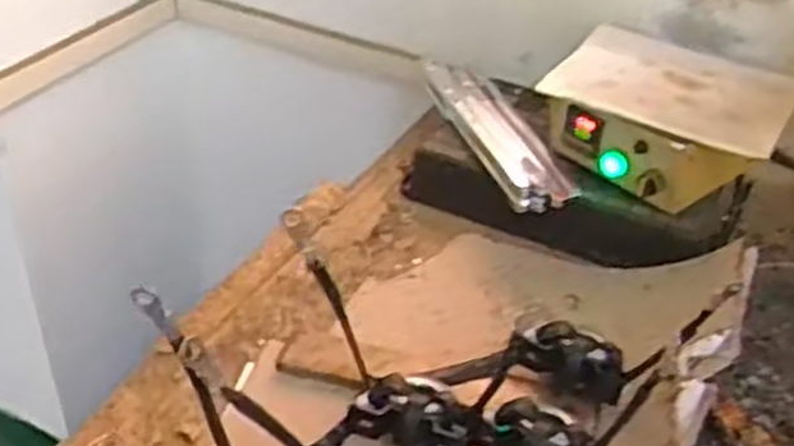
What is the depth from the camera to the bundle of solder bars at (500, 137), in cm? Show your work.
Edge pixels: (436, 61), (549, 209)
Real size across the line of sight ≈ 22.3 cm
Size in the image = √((549 - 436)² + (209 - 61)²) = 186 px
Focal length ≈ 930 px
Depth = focal length × real size / size in the image = 930 × 22.3 / 186 = 111.5 cm
